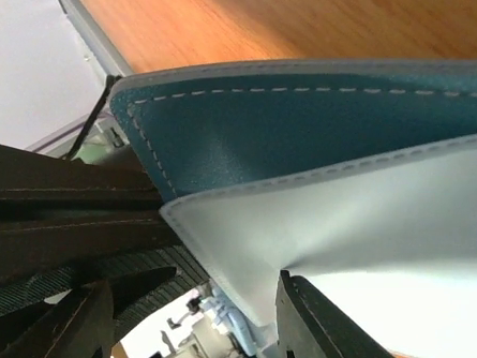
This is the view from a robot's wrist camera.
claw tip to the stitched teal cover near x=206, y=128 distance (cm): 5
